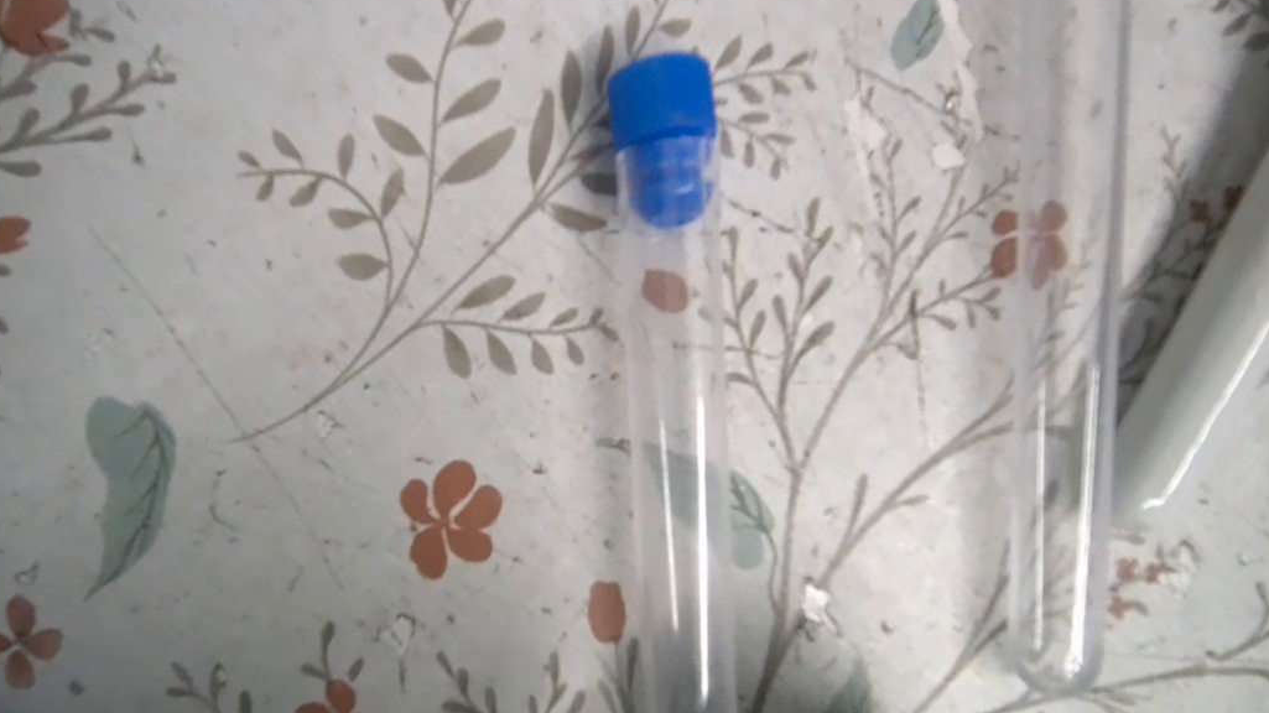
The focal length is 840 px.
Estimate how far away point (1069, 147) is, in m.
0.136
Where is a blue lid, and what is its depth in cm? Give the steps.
Pixel: (659, 93)
Opposite edges: (610, 106), (712, 91)
Span in the image = sqrt((712 - 610)^2 + (106 - 91)^2) = 103 px
True span: about 1.4 cm
Distance from the camera = focal length * true span / span in the image = 840 * 1.4 / 103 = 11.4 cm
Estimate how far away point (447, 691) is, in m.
0.135
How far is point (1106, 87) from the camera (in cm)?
13.4
